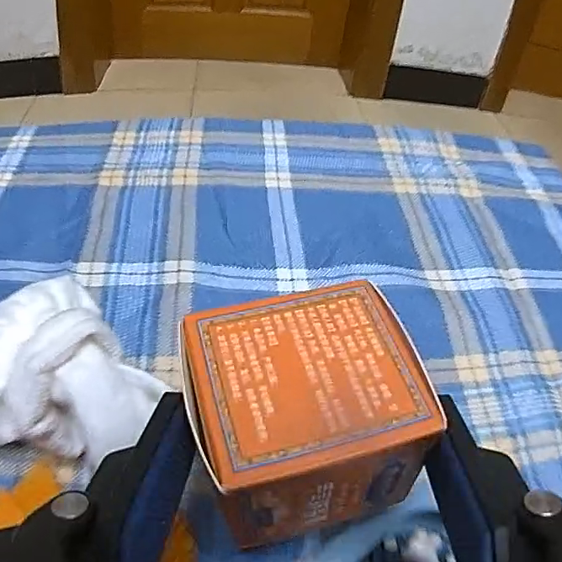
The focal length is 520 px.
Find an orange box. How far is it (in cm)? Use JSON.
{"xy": [312, 405], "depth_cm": 9.9}
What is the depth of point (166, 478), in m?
0.091
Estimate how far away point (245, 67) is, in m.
1.594
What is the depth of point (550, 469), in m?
0.167
